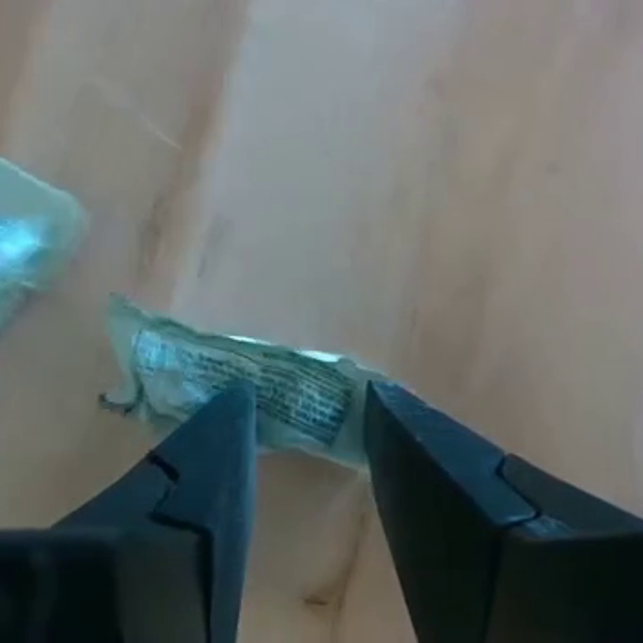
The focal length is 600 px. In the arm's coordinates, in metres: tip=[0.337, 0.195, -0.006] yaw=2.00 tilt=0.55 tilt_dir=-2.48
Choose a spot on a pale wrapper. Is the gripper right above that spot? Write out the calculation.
Pale wrapper: pixel (236, 369)
Spot straight below the gripper: (325, 412)
Gap right in the image ≈ -0.015 m
Gap up in the image ≈ 0.007 m
Image right, in the arm's axes = (cos(yaw), sin(yaw)) = (cos(2.00), sin(2.00)) = (-0.416, 0.909)
Image up, in the arm's axes = (-sin(yaw), cos(yaw)) = (-0.909, -0.416)
Move = gap right × image right + gap up × image up = -0.015 × (-0.416, 0.909) + 0.007 × (-0.909, -0.416) = (0.000, -0.017) m
Goal = tip + move = (0.337, 0.195) + (0.000, -0.017) = (0.337, 0.178) m
Distance to move = √(0.000² + (-0.017)²) = 0.017 m
Lined up (within 0.02 m)? 0.017 < 0.02, so yes
